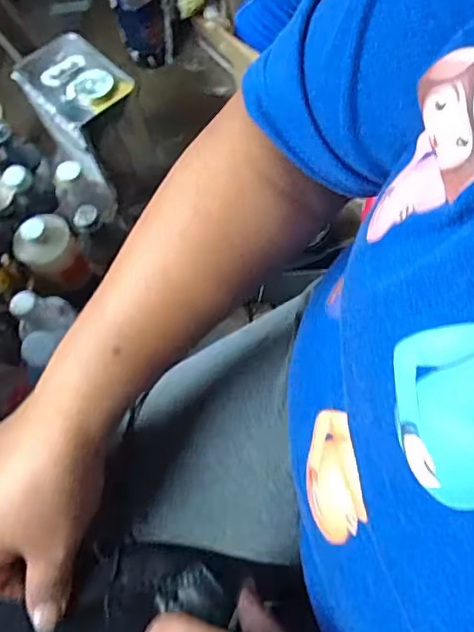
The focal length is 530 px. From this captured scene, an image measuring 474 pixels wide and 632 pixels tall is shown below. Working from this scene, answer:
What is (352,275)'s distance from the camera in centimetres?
20.6

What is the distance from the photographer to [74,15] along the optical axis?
3.492 feet

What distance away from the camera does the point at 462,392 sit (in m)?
0.156

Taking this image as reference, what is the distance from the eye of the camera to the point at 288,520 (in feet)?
1.204

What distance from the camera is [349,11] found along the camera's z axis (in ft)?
0.636

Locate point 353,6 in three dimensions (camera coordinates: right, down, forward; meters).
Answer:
(0.047, -0.126, 0.191)

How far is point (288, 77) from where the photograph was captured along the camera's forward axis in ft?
0.784

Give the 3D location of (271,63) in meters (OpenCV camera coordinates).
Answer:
(0.018, -0.129, 0.250)

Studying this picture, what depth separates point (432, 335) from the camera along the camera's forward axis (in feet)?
0.521

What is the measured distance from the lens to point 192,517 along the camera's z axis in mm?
354

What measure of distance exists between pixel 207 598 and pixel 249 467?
0.072 meters

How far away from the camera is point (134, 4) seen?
0.891m

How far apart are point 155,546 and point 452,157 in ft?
0.962

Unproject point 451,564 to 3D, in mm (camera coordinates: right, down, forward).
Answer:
(69, 76, 175)

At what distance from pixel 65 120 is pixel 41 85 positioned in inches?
2.53
